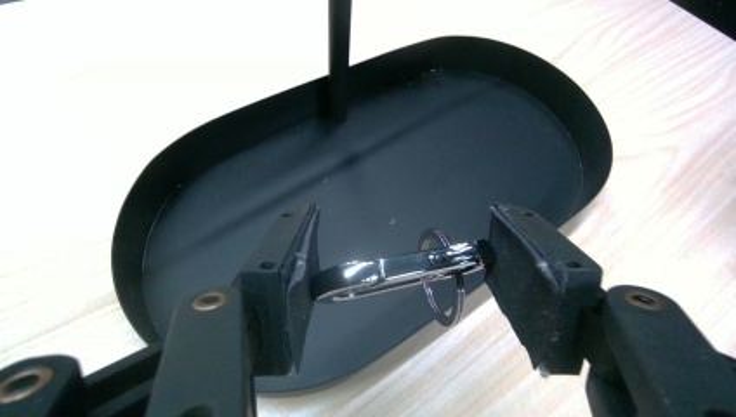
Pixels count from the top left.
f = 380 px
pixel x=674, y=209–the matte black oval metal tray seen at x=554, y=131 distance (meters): 0.093
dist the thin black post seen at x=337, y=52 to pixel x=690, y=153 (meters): 0.272
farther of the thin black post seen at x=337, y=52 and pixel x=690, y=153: pixel x=690, y=153
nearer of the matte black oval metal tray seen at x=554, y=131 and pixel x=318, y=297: pixel x=318, y=297
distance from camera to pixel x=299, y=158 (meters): 0.235
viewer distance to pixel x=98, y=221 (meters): 0.201
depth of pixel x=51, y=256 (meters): 0.189
